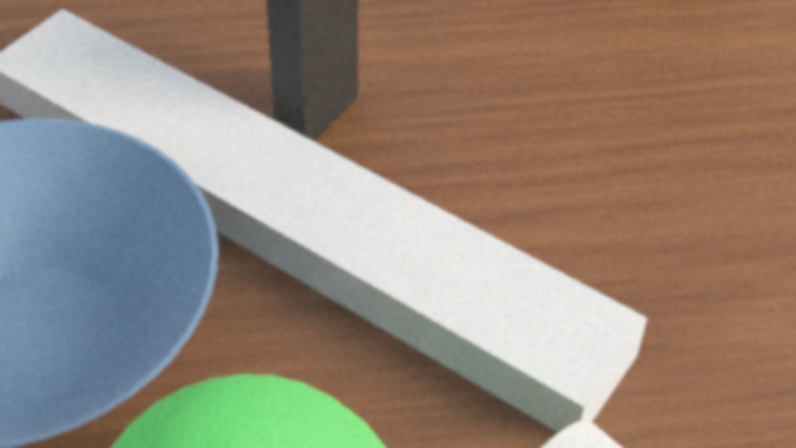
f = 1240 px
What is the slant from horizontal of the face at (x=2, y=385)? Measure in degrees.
approximately 0 degrees

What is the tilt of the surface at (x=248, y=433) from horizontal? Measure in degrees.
approximately 10 degrees

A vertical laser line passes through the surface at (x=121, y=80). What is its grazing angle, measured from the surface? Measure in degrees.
approximately 90 degrees

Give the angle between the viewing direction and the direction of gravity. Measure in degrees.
approximately 41 degrees

